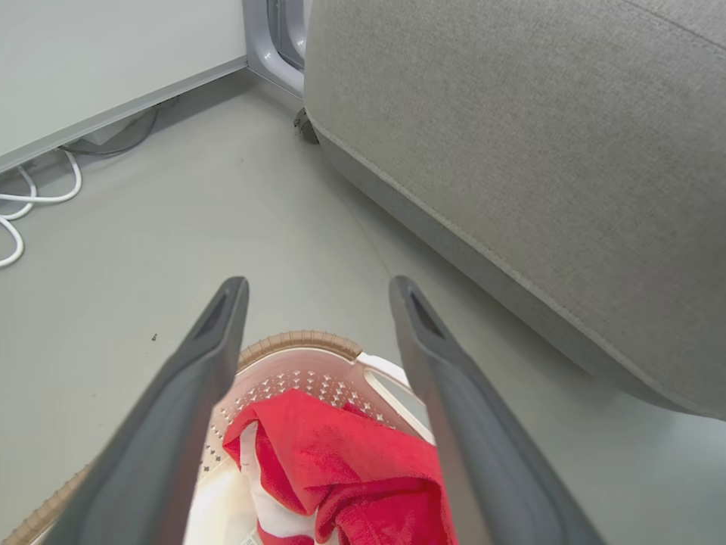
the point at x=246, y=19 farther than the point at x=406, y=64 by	233 mm
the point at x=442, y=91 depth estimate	310 mm
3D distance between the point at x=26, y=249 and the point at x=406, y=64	508 mm
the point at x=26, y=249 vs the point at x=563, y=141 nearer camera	the point at x=563, y=141
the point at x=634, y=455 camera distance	408 mm
